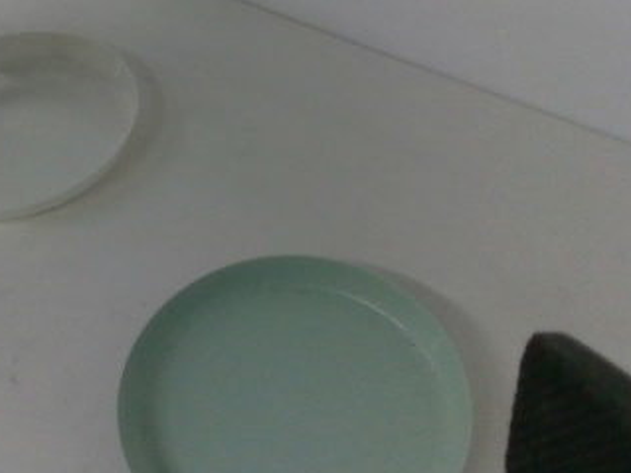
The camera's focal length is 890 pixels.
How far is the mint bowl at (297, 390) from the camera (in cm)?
48.1
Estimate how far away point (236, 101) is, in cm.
65.8
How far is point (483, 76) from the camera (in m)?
0.64
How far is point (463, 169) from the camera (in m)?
0.60
